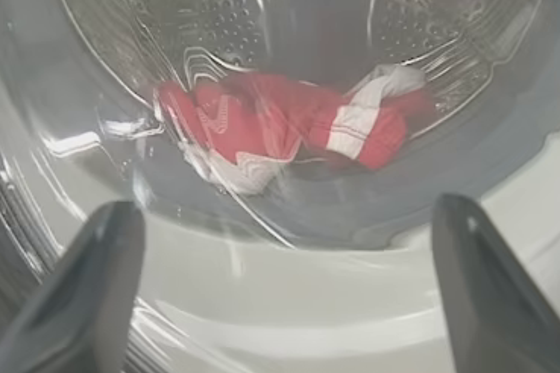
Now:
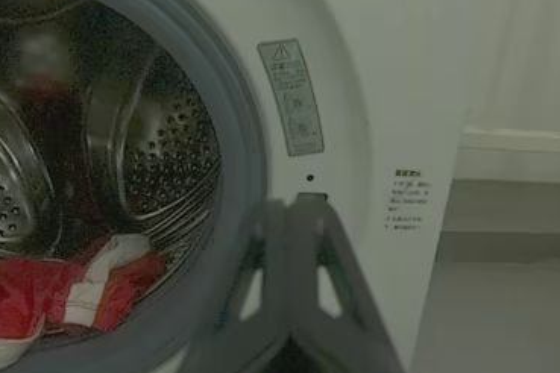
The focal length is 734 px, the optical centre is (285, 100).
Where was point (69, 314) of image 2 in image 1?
[333, 140]
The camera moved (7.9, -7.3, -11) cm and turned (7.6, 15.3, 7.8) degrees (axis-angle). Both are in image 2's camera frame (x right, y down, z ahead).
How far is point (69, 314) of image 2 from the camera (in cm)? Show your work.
In image 1: (333, 140)
Lens distortion: small
Corrected for the turn = (333, 140) rotated by (-7.6, -15.3, -7.8) degrees = (146, 247)
Shift in x = 146 - 69 = 77 px
Pixels from centre = 146 - 285 = -139 px
Depth = (focal length * move right - pixels from centre * move ahead) / shift = (734 * 7.9 - (-139) * (-11)) / 77 = (5798.6 - 1529) / 77 = 4269.6 / 77 = 55.4 cm
